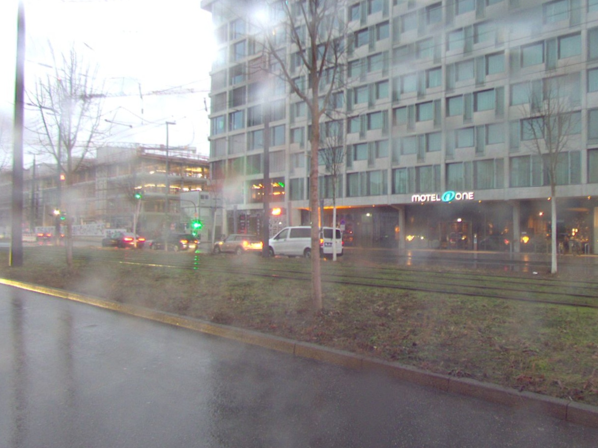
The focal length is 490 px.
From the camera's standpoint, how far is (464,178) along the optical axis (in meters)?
39.9

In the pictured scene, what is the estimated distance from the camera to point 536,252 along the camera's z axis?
35453 mm

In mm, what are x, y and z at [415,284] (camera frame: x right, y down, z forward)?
(2837, 1419, 11630)

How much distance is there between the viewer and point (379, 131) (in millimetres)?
46690

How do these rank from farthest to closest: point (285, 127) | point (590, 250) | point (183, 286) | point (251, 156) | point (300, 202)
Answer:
point (251, 156) → point (285, 127) → point (300, 202) → point (590, 250) → point (183, 286)

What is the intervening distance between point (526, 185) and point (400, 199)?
1164 centimetres

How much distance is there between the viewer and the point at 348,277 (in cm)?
1372

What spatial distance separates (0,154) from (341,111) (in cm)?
1981

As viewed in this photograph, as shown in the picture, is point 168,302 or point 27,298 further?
point 27,298

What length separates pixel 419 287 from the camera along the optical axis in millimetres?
10849

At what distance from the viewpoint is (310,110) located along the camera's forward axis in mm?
7722

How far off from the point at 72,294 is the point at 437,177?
35601mm

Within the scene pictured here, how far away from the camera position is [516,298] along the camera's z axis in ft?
29.3

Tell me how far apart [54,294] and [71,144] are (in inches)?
217

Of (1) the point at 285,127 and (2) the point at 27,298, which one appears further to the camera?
(1) the point at 285,127

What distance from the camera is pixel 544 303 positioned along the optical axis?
826 cm

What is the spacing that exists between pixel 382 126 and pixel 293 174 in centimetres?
1294

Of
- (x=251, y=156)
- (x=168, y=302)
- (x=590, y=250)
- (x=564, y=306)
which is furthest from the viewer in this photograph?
(x=251, y=156)

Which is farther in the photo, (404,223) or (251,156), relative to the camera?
(251,156)

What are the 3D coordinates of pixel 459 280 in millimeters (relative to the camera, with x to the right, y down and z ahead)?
(4300, 1482, 12773)

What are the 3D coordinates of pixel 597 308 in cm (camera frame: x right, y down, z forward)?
(486, 135, 754)

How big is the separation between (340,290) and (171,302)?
3.51m

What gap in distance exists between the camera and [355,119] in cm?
782
